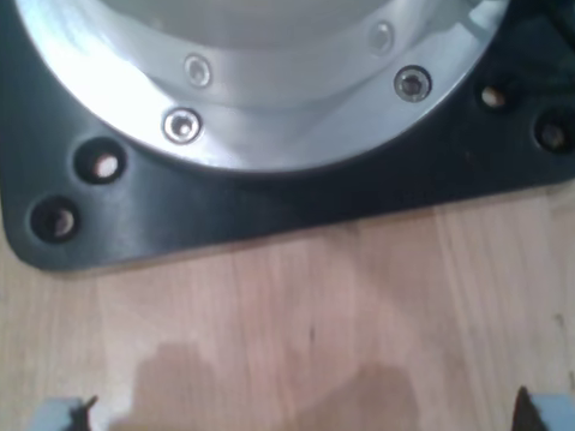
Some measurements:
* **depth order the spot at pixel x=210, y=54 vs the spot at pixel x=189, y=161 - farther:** spot at pixel x=189, y=161
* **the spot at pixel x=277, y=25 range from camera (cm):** 13
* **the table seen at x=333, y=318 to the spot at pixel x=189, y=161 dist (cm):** 5
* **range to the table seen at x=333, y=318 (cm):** 18
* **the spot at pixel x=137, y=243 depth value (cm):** 18
